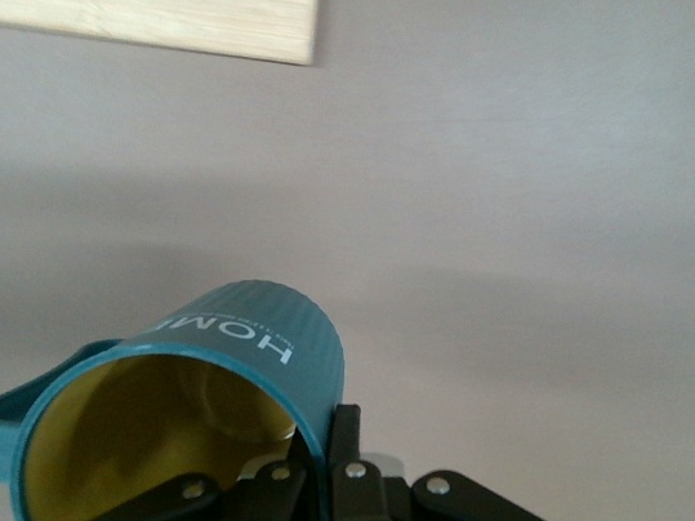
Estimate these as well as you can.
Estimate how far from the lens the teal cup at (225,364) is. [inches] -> 4.8in, roughly.
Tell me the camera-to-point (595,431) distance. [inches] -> Looks like 15.9in.
